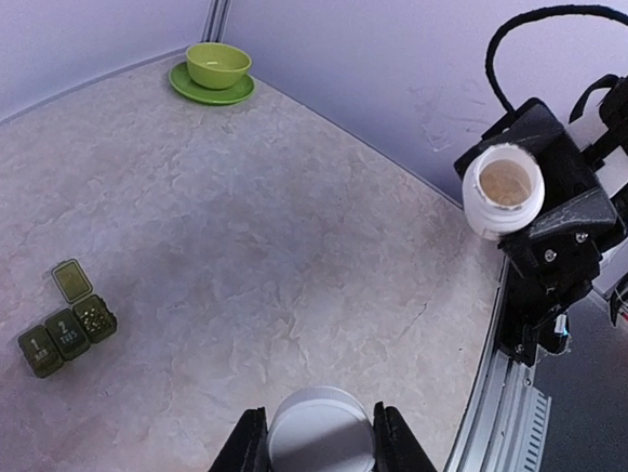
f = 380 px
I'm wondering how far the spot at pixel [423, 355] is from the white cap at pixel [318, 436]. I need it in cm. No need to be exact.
35 centimeters
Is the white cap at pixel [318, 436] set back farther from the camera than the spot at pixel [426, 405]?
No
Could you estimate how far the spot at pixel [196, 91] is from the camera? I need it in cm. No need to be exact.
57 centimeters
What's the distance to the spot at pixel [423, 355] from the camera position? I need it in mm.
403 millimeters
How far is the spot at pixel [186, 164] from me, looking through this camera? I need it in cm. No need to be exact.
48 centimeters
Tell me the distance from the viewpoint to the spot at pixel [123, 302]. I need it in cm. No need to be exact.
33 centimeters
